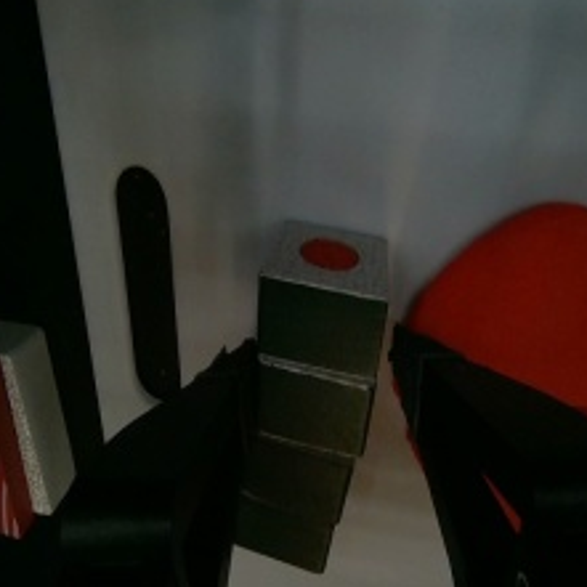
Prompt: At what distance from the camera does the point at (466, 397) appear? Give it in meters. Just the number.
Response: 0.092

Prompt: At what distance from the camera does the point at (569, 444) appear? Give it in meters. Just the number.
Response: 0.073

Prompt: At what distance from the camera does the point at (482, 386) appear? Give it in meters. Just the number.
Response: 0.096

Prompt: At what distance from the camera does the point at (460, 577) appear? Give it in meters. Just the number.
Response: 0.100

